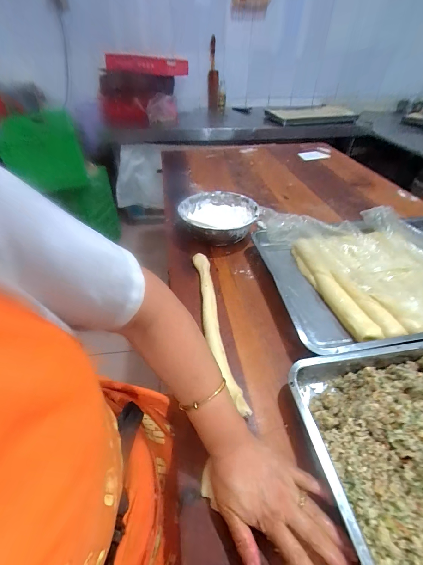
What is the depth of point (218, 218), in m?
0.751
